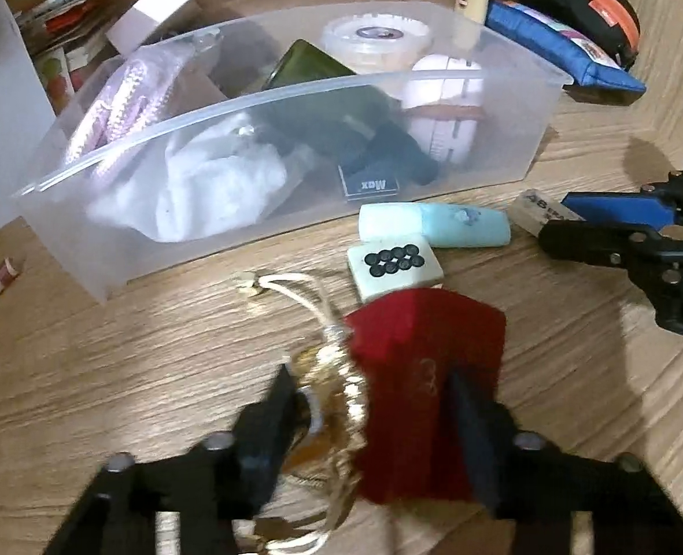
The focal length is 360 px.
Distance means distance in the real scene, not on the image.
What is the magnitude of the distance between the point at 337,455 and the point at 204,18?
14.64 inches

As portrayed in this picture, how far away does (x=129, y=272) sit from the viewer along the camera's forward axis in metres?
0.152

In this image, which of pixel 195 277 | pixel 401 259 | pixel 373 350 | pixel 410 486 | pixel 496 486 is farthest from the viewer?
pixel 195 277

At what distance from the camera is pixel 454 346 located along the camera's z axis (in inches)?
4.46

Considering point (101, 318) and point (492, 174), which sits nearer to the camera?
point (101, 318)

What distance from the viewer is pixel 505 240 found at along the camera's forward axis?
154 millimetres

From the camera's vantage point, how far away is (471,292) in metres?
0.146

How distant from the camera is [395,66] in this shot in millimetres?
167

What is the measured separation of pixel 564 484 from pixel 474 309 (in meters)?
0.075

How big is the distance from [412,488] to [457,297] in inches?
2.63

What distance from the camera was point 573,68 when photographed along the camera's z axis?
0.730 ft

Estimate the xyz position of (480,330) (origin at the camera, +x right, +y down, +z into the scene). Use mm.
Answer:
(50, 19, 120)

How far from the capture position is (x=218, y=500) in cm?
5.8

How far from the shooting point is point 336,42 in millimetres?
167

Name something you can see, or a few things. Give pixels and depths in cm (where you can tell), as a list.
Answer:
- mahjong tile (395, 266): 13.7 cm
- eraser (534, 208): 14.9 cm
- red drawstring pouch (421, 350): 10.8 cm
- clear plastic bin (491, 165)
- mint tube (436, 225): 15.2 cm

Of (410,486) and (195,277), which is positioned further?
(195,277)

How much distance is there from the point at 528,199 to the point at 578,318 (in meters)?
0.063

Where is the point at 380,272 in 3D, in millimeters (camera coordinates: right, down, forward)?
(15, -2, 136)
